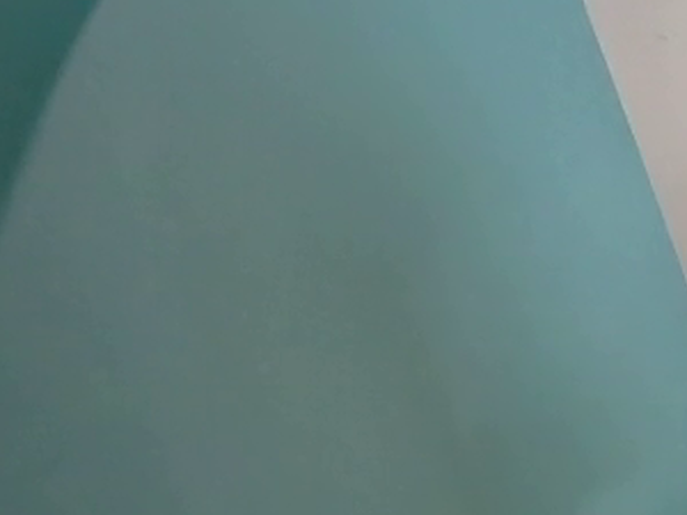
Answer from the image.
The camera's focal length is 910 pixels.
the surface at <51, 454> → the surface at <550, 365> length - 2.2 inches
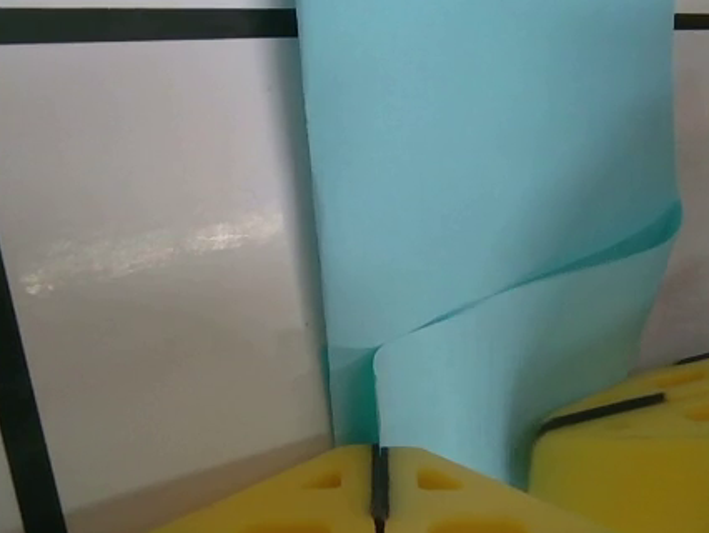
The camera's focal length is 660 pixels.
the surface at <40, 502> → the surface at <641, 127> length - 5.0 inches
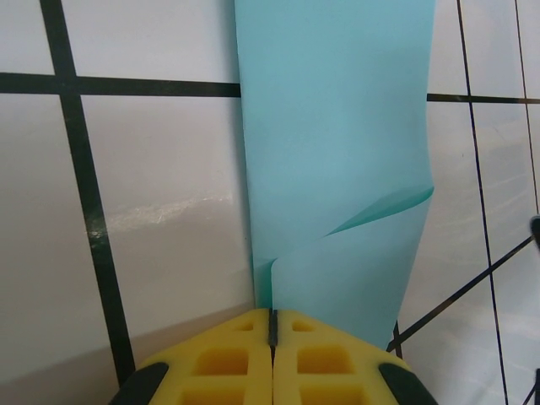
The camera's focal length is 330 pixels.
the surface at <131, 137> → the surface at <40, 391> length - 2.1 inches
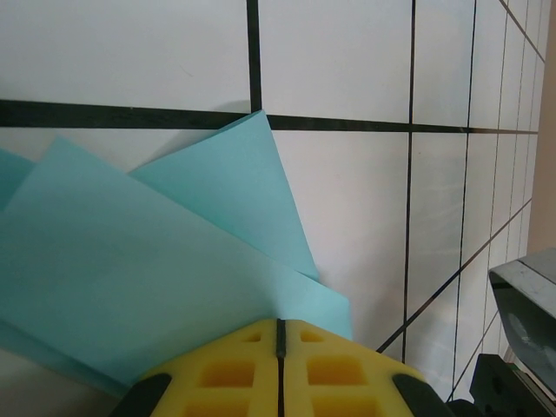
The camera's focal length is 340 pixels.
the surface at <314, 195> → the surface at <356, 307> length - 2.2 inches
